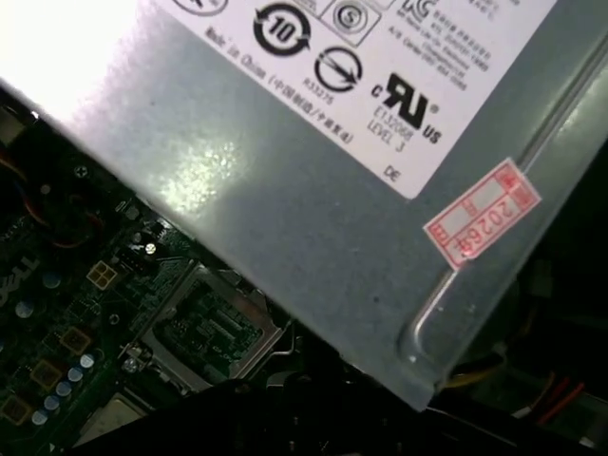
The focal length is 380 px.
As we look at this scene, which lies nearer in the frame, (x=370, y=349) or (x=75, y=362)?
(x=370, y=349)

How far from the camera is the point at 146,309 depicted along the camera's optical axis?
17.6 centimetres

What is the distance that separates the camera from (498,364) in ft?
0.467

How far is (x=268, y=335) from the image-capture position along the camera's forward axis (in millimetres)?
182

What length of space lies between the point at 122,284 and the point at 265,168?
6.23 inches

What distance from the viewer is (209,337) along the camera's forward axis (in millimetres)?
178

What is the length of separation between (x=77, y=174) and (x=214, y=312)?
0.092 metres

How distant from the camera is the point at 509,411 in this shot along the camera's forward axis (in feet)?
0.637

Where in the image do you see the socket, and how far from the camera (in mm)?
(204, 324), 179 mm

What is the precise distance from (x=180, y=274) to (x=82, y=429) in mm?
80

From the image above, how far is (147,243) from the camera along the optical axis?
0.178 metres

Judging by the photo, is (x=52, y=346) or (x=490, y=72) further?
(x=52, y=346)

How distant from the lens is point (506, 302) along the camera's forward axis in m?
0.206

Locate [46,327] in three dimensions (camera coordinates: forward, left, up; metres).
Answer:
(0.170, 0.117, -0.042)

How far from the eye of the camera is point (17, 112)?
0.163m

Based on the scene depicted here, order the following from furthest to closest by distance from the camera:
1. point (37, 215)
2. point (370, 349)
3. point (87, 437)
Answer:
point (87, 437), point (37, 215), point (370, 349)

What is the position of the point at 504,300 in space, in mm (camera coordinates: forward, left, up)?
(206, -112, -36)
